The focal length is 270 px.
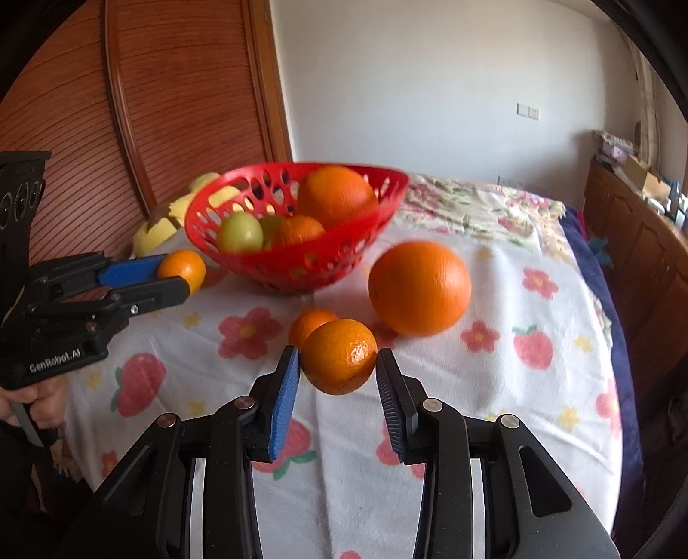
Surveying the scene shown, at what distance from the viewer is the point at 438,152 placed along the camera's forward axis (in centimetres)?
172.2

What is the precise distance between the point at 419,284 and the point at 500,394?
112 mm

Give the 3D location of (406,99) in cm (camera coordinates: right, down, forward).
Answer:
(50.8, -135.0, 154.3)

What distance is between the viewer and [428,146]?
5.664 feet

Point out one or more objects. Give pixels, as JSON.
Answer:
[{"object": "small mandarin", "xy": [310, 325]}]

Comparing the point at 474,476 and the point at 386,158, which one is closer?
the point at 474,476

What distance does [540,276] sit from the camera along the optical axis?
0.842 ft

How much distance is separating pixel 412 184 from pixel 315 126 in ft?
4.405

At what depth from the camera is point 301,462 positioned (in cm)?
15.0

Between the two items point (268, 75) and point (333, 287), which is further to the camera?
point (268, 75)

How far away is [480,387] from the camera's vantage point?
6.86 inches

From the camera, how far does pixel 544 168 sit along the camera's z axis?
4.496 feet

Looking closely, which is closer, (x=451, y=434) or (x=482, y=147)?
(x=451, y=434)

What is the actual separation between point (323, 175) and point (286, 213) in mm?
146

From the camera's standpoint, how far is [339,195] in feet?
0.736

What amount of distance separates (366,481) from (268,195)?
0.352 metres

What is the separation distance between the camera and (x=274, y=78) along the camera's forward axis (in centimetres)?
165.5

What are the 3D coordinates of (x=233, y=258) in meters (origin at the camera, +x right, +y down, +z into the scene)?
(-0.078, -0.020, 0.189)
